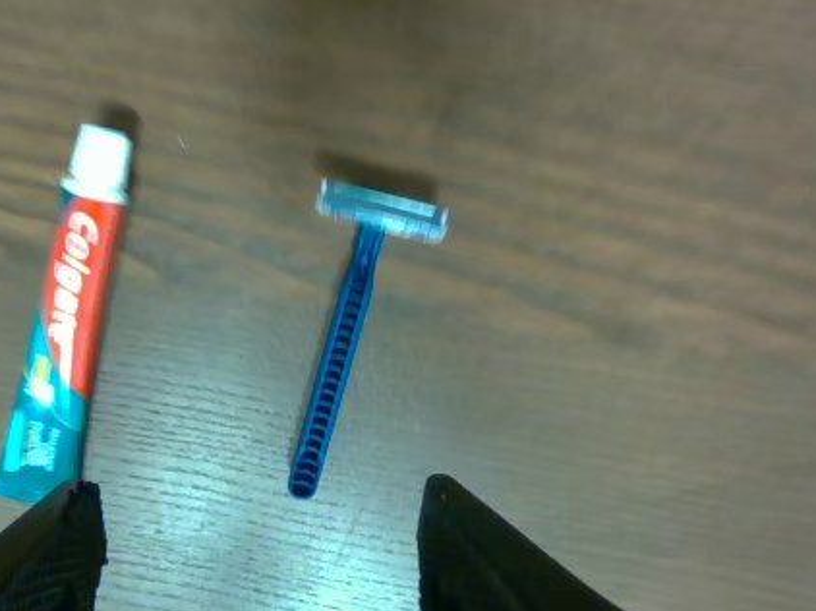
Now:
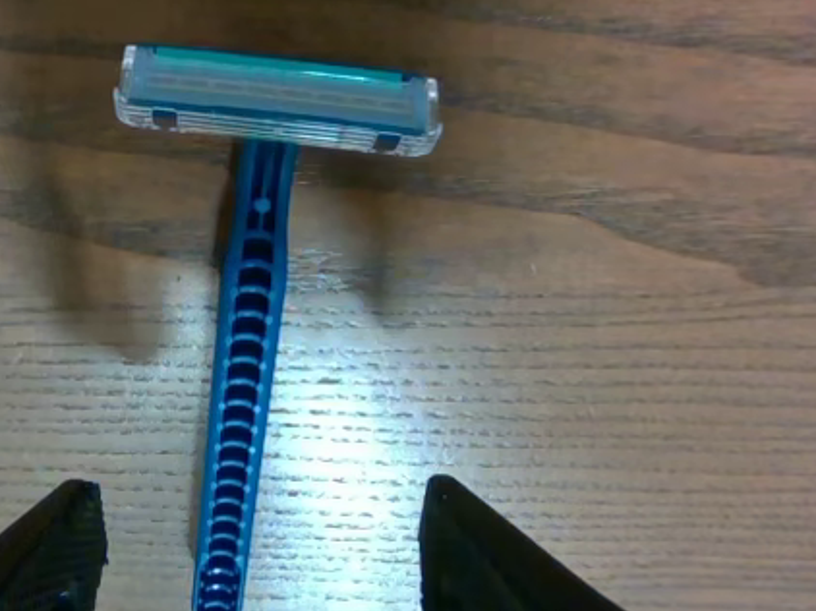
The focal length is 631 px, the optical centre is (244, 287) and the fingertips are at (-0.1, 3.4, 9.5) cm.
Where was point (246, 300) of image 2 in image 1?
[349, 306]
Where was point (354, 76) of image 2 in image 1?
[416, 204]
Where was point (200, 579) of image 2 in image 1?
[293, 473]
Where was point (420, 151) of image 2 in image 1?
[436, 242]
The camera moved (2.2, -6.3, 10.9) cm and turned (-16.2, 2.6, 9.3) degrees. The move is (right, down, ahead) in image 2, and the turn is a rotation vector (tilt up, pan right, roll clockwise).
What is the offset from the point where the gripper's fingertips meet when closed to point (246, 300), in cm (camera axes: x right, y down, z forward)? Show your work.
Same point in image 1: (349, 306)
Lens distortion: small
With the camera's turn undone = (349, 306) rotated by (16.2, -2.6, -9.3) degrees = (310, 110)
Shift in y = 110 - 300 = -190 px
Pixels from centre = 110 - 287 = -177 px
Depth = (focal length * move down - pixels from centre * move ahead) / shift = (631 * (-6.3) - (-177) * 10.9) / (-190) = (-3975.3 - (-1929.3)) / (-190) = -2046 / (-190) = 10.8 cm
Right of the camera = (x - centre x) * depth / focal length = (246 - 244) * 10.8 / 631 = 0.0 cm
Down from the camera = (y - centre y) * depth / focal length = (300 - 287) * 10.8 / 631 = 0.2 cm
From the fingertips = (right, down, depth) - fingertips = (0.0, 0.2, 10.8) - (-0.1, 3.4, 9.5) = (0.1, -3.2, 1.3) cm
Between the fingers? no
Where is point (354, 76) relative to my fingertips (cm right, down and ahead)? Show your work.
Same point in image 1: (416, 204)
Lens distortion: small
With the camera's turn undone = (416, 204) rotated by (16.2, -2.6, -9.3) degrees = (367, -15)
Shift in y = -15 - 76 = -91 px
Pixels from centre = -15 - 287 = -302 px
Depth = (focal length * move down - pixels from centre * move ahead) / shift = (631 * (-6.3) - (-302) * 10.9) / (-91) = (-3975.3 - (-3291.8)) / (-91) = -683.5 / (-91) = 7.5 cm
Right of the camera = (x - centre x) * depth / focal length = (354 - 244) * 7.5 / 631 = 1.3 cm
Down from the camera = (y - centre y) * depth / focal length = (76 - 287) * 7.5 / 631 = -2.5 cm
From the fingertips = (right, down, depth) - fingertips = (1.3, -2.5, 7.5) - (-0.1, 3.4, 9.5) = (1.4, -5.9, -2.0) cm
Between the fingers? no
